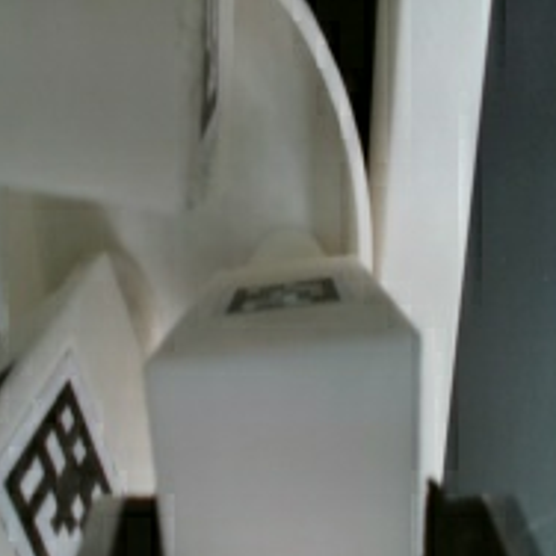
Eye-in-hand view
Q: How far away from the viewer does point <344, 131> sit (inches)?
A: Roughly 4.5 in from the viewpoint.
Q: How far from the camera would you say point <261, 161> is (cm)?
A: The camera is 13.7 cm from point <261, 161>.
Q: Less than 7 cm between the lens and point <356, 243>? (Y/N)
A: N.
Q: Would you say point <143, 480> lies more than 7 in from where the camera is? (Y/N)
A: N.
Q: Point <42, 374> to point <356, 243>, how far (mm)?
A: approx 76 mm
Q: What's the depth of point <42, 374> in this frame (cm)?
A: It's 9.9 cm away.
